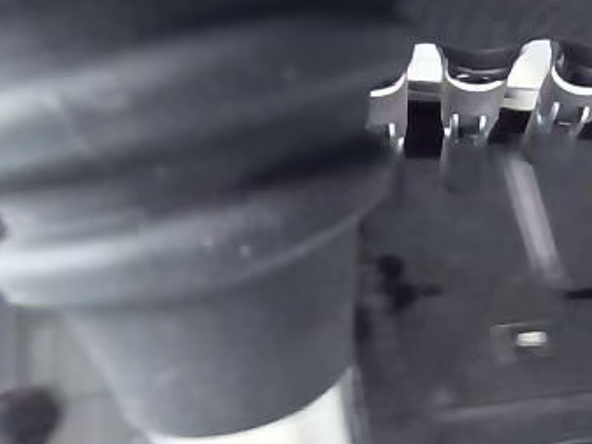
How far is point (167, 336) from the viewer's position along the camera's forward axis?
0.06 metres

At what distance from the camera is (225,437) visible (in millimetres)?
61

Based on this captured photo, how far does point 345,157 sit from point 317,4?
15 mm

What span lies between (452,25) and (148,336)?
62mm

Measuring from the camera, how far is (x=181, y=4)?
0.153 feet

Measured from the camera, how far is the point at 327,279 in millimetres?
61

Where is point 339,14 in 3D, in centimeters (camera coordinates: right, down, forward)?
(0.5, -2.0, 5.6)

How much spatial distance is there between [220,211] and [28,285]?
21mm

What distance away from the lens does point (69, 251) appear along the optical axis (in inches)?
2.08

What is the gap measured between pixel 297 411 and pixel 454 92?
0.334 ft

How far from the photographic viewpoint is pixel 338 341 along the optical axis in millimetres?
67

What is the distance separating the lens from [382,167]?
0.06 m

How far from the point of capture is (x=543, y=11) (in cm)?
7.6

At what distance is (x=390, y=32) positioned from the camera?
61 millimetres

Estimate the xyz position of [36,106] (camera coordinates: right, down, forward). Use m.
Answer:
(-0.021, -0.009, 0.048)

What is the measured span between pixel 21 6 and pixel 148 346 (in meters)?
0.03

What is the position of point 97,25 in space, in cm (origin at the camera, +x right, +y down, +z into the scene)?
(-1.5, -1.5, 4.6)
